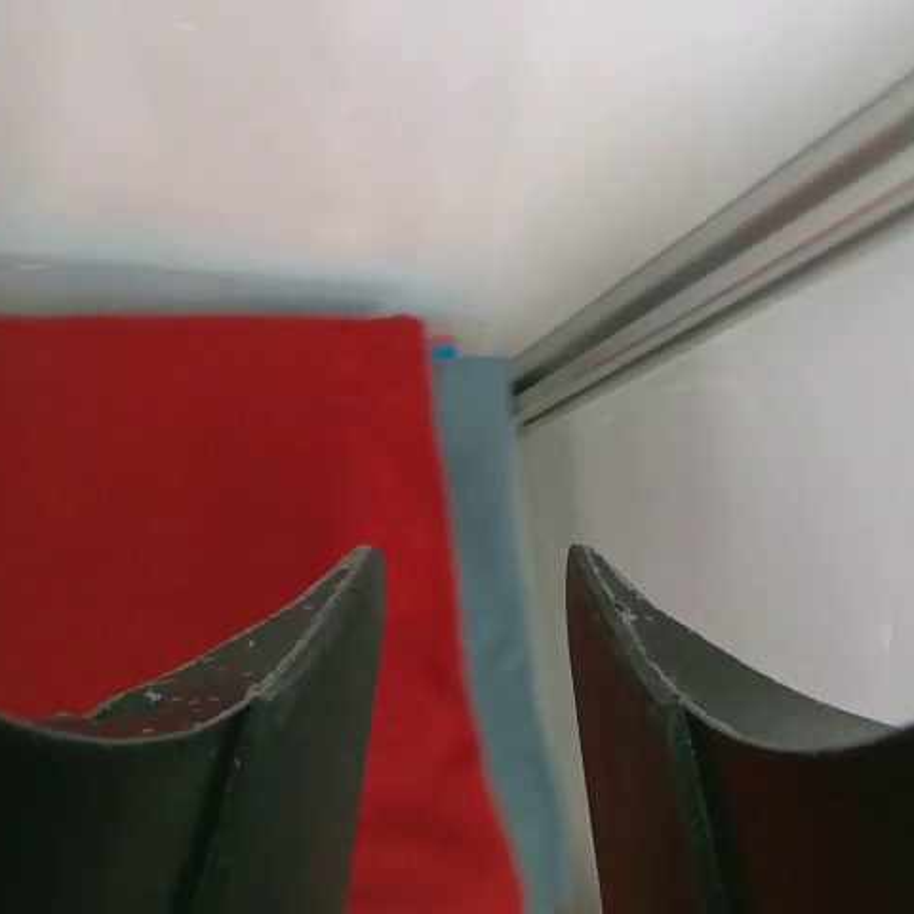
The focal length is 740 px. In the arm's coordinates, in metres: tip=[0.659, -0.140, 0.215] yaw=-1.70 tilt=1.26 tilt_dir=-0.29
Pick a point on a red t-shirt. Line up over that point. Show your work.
Red t-shirt: pixel (132, 476)
Spot straight below the gripper: (325, 628)
Error right in the picture ≈ -0.066 m
Error up in the picture ≈ 0.043 m
Picture right, in the arm's axes = (cos(yaw), sin(yaw)) = (cos(-1.70), sin(-1.70)) = (-0.129, -0.992)
Picture up, in the arm's axes = (-sin(yaw), cos(yaw)) = (0.992, -0.129)
Move = error right · picture right + error up · picture up = -0.066 · (-0.129, -0.992) + 0.043 · (0.992, -0.129) = (0.051, 0.060) m
Target = tip + move = (0.659, -0.140) + (0.051, 0.060) = (0.710, -0.080) m
Distance to move = √(0.051² + 0.060²) = 0.079 m
Lined up before moving (within 0.02 m)? 0.079 ≥ 0.02, so no
